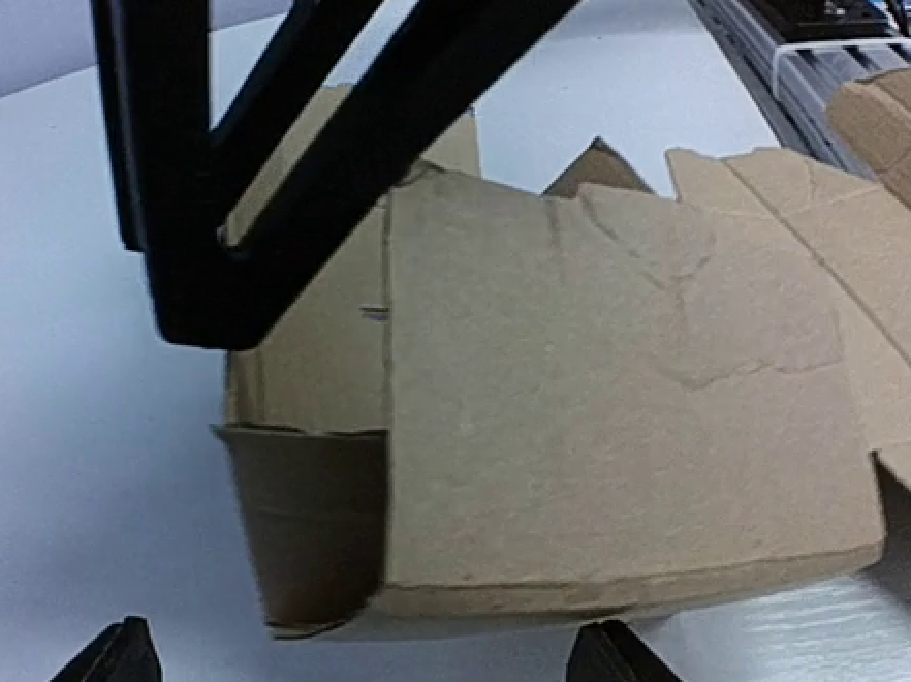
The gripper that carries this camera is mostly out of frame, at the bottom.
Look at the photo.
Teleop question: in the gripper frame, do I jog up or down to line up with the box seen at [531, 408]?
up
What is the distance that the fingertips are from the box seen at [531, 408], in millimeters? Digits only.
45
